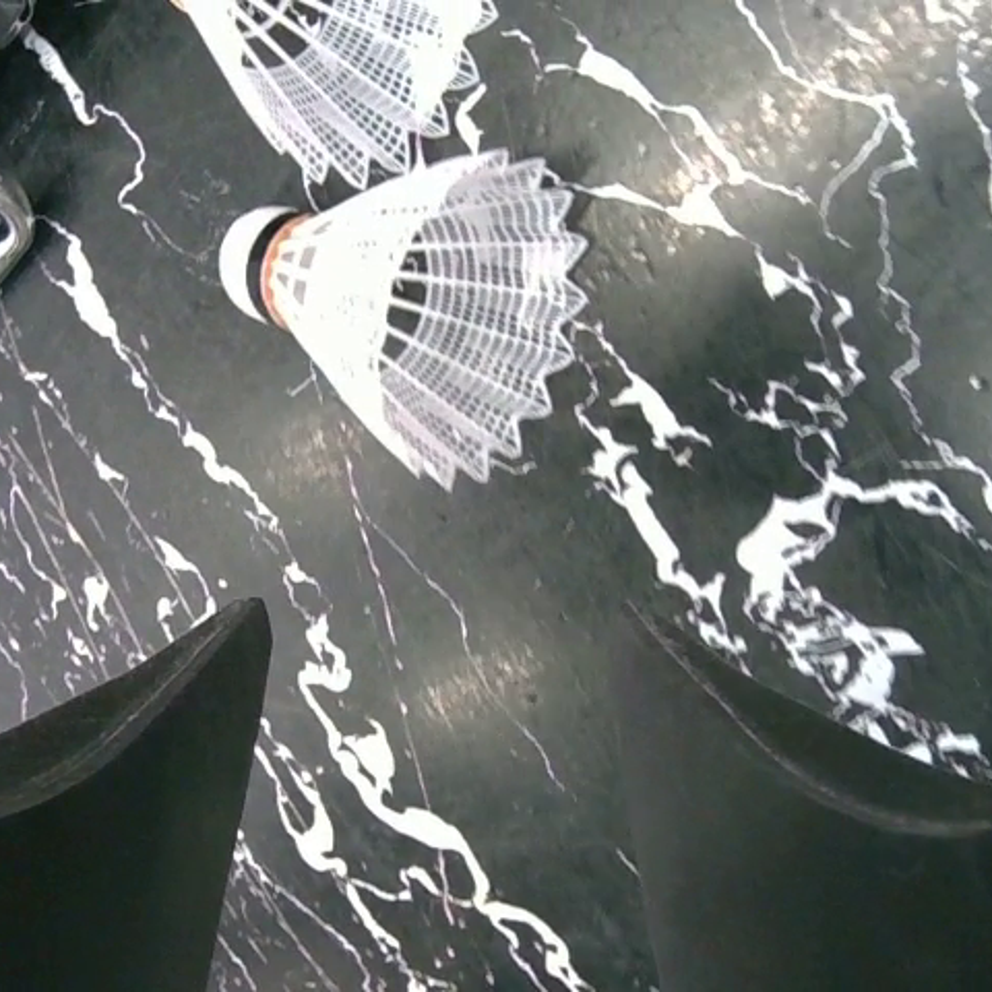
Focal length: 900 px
<question>If you want to line up with the white shuttlecock @ (344, 71), is it a left or a right move?</question>
<answer>Left</answer>
<question>By how much should the gripper move forward to bring its tips level with the white shuttlecock @ (344, 71)? Give it in metres.</question>
<answer>Approx. 0.120m</answer>
